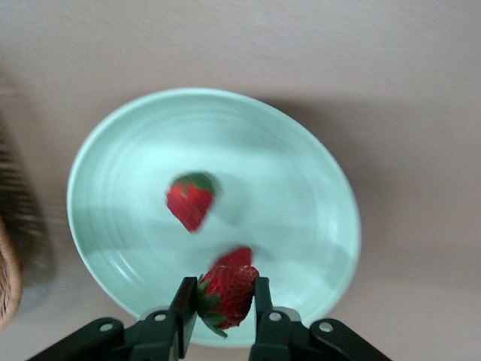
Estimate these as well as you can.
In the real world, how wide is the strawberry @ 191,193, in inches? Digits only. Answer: 1.1
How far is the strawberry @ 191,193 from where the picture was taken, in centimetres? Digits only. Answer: 17.9
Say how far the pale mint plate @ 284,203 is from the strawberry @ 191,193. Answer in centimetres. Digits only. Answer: 6.5
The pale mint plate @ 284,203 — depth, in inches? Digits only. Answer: 7.9
